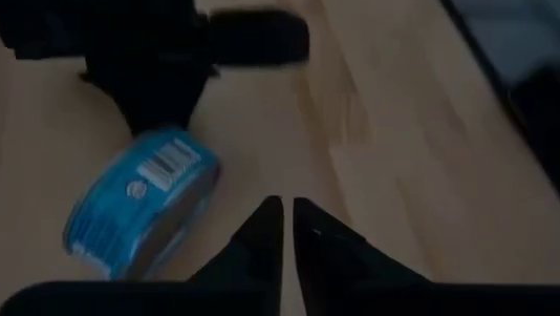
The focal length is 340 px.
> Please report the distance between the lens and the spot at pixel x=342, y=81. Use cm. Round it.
31 centimetres
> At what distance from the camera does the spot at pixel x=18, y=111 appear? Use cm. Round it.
23 centimetres
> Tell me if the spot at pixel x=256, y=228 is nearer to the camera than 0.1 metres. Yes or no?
yes
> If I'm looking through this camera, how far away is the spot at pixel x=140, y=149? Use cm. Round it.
15 centimetres
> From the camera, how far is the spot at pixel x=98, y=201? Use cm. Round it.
14 centimetres
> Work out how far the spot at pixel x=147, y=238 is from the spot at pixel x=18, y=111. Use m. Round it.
0.17 metres
